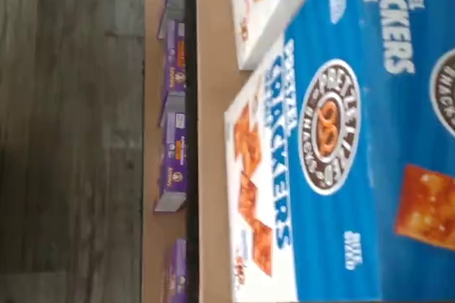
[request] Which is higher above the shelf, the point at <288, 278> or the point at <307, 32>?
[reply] the point at <307, 32>
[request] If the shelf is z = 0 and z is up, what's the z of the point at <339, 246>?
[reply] 18.1 cm
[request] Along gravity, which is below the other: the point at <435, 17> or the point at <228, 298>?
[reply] the point at <228, 298>
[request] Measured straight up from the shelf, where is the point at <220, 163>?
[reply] 0.0 cm
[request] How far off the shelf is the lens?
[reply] 36.7 cm
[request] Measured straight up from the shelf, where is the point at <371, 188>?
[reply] 21.0 cm
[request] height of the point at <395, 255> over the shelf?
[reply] 21.3 cm
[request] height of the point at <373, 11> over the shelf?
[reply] 21.4 cm
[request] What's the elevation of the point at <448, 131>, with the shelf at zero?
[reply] 21.6 cm
